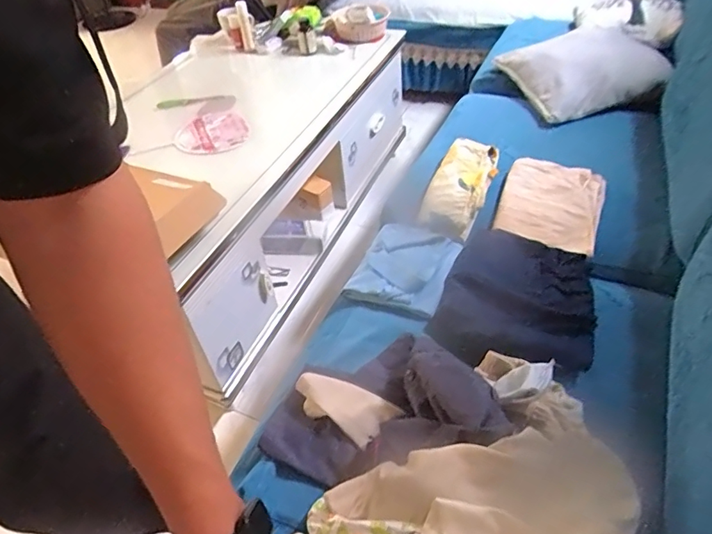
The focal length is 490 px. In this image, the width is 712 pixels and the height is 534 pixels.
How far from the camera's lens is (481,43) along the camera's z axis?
2145 mm

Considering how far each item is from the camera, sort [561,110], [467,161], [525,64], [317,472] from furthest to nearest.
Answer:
[525,64] > [561,110] > [467,161] > [317,472]

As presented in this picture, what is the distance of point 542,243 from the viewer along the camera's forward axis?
1.03 m

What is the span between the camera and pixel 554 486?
51.9cm

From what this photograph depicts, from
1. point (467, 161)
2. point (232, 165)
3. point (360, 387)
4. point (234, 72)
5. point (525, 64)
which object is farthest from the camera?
point (232, 165)

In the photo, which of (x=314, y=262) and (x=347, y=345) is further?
(x=314, y=262)

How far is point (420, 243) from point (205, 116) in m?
0.81

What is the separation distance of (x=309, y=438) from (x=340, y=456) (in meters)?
0.05

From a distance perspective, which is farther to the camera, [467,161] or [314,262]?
[314,262]

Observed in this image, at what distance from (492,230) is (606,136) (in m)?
0.51

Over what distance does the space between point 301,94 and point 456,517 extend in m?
1.75

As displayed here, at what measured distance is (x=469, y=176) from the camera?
118.4cm

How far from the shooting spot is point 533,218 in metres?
1.09

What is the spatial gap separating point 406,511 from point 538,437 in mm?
183

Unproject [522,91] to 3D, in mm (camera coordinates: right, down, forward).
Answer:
(514, -542, 1518)

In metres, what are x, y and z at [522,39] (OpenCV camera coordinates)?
(0.690, -0.942, 2.038)

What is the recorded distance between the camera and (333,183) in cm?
171.6

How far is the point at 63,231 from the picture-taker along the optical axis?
11.91 inches

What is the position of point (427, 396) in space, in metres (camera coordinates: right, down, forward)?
(0.101, 0.184, 0.698)

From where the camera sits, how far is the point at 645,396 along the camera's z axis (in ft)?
2.78

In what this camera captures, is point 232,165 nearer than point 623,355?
No

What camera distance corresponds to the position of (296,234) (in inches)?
64.16

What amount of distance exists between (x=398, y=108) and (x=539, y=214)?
1.07m
